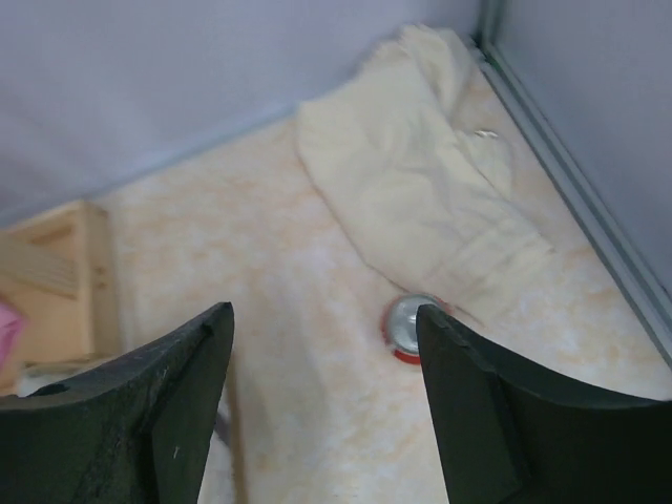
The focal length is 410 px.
Operator: How far away does the spot at pixel (642, 365) sit from the point where this was shot? Reply in plain English.
Robot: Approximately 41 cm.
Operator: Quick one: depth of the spot at pixel (24, 269)? Reply in plain English.
Robot: Roughly 44 cm from the viewpoint.
Operator: Which one's nearer, the spot at pixel (483, 92) or the spot at pixel (273, 408)? Reply in plain English.
Robot: It looks like the spot at pixel (273, 408) is nearer.
Operator: The spot at pixel (166, 215) or the spot at pixel (631, 49), which one's closer? Reply in plain English.
Robot: Closer: the spot at pixel (631, 49)
Operator: What depth does the camera see the spot at pixel (465, 227) at? Reply in plain English.
Robot: The spot at pixel (465, 227) sits about 46 cm away.
